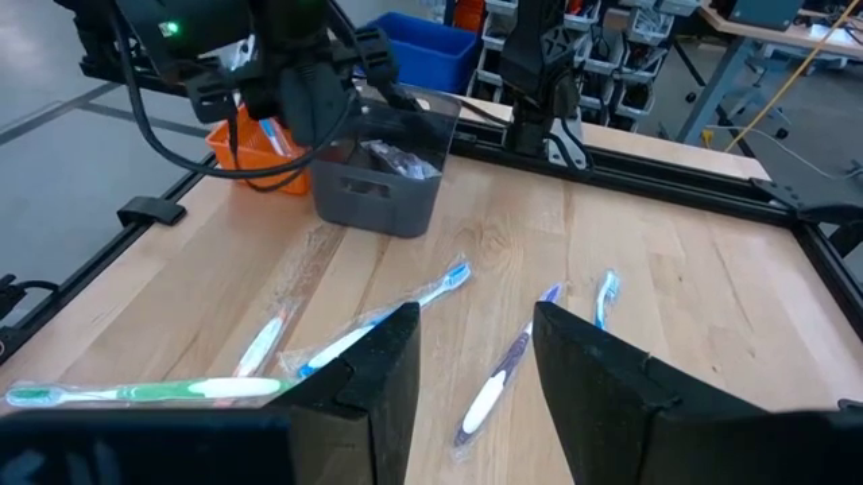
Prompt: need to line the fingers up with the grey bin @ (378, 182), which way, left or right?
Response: left

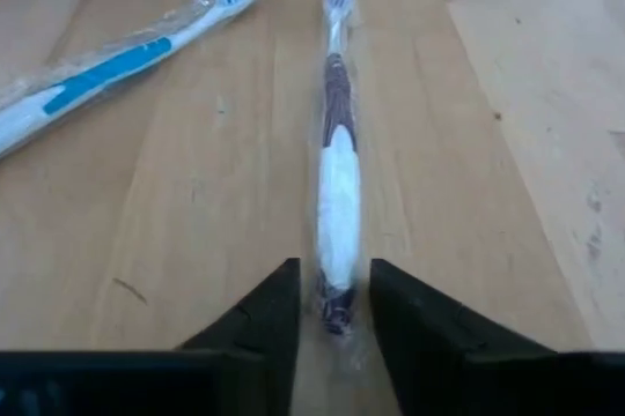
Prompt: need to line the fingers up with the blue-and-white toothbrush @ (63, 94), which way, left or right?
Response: left

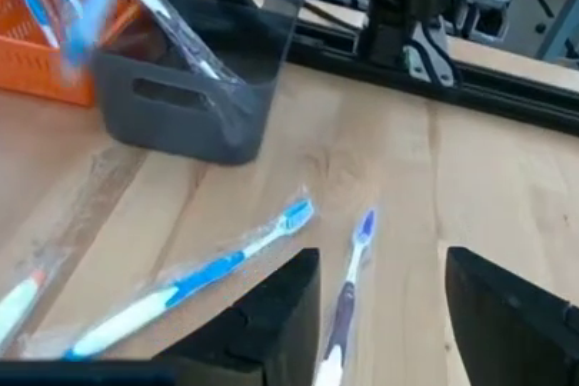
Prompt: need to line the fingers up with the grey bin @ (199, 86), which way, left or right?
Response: left

